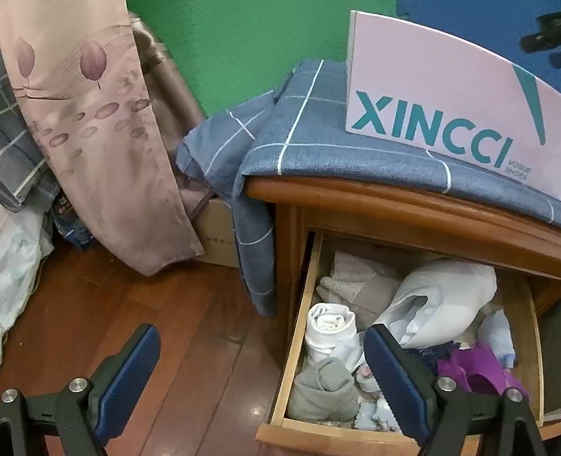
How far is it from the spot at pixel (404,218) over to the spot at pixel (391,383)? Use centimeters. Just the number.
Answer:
14.6
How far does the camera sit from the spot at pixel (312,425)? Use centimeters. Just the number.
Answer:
21.0
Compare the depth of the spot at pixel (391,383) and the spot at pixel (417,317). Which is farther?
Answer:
spot at pixel (417,317)
